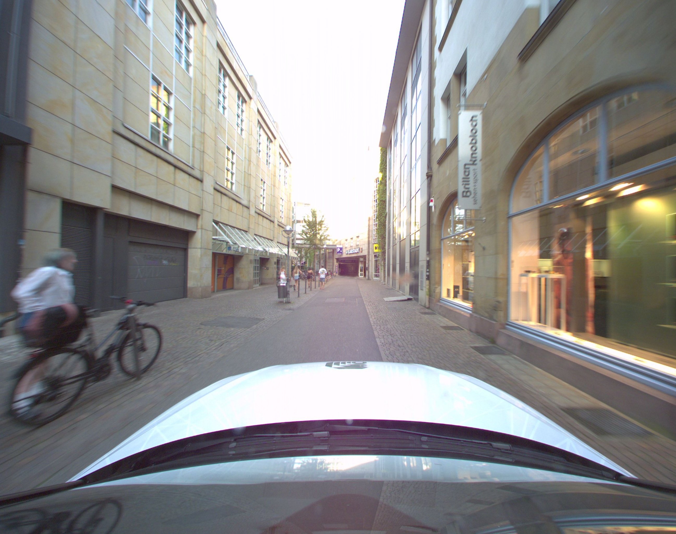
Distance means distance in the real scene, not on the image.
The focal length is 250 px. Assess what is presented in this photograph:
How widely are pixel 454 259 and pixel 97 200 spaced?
1118 cm

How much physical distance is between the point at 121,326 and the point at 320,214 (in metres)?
27.2

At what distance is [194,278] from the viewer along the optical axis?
11786mm

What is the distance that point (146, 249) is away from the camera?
9.63 metres

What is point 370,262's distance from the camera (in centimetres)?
3255

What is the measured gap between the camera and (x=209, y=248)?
40.6 feet

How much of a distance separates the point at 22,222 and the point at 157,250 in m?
4.87

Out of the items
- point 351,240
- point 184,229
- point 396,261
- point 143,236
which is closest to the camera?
point 143,236

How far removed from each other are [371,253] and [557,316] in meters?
27.5

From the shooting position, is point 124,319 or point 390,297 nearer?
point 124,319

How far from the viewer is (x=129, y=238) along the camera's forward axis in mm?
8722

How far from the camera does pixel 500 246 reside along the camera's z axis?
5053mm

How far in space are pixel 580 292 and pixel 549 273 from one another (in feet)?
1.48

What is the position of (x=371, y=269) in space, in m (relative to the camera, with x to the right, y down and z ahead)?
(3.65, 0.53, 32.11)

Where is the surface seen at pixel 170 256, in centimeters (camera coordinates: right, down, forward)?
(-741, -39, 1091)

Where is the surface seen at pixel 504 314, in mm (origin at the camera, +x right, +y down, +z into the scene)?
(3203, 959, 5008)

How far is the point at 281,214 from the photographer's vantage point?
25238 millimetres

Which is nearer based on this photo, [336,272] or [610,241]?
[610,241]

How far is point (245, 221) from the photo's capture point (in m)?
16.5

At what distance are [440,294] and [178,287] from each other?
36.6ft

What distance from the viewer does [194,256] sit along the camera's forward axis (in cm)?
1179

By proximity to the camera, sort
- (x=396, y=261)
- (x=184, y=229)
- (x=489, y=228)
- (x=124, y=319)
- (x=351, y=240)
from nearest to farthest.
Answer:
(x=124, y=319) < (x=489, y=228) < (x=184, y=229) < (x=396, y=261) < (x=351, y=240)

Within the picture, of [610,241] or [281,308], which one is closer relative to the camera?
[610,241]
